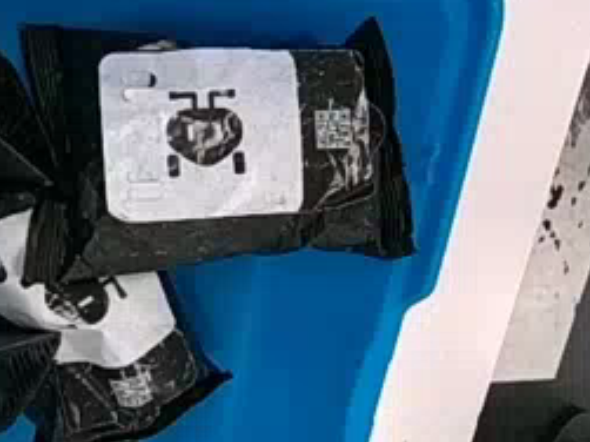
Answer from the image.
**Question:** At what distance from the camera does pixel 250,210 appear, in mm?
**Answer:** Approximately 154 millimeters

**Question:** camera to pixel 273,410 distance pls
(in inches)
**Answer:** Approximately 8.8 inches

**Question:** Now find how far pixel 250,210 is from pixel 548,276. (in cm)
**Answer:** Approximately 186.4 centimeters

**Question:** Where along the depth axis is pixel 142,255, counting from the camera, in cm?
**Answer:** Approximately 15.1 centimeters

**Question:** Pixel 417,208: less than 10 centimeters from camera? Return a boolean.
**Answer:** False

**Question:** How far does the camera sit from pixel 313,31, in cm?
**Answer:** Approximately 20.1 centimeters

